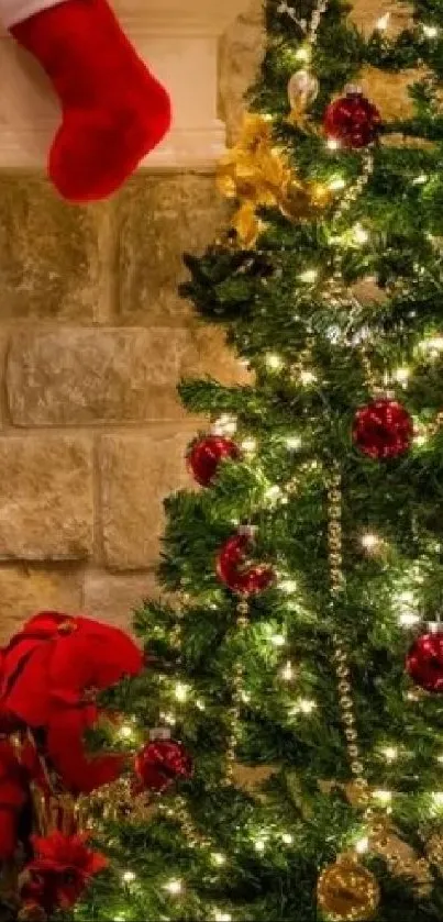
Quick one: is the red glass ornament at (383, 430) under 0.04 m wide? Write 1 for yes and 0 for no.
0

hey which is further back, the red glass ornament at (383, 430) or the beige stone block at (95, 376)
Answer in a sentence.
The beige stone block sits farther back.

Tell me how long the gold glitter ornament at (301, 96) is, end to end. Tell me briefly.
0.07 m end to end.

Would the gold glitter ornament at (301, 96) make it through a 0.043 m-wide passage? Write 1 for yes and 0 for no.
1

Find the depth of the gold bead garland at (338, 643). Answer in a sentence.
It's roughly 2.12 m from the lens.

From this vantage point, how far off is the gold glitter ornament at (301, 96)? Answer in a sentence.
It's 2.24 m away.

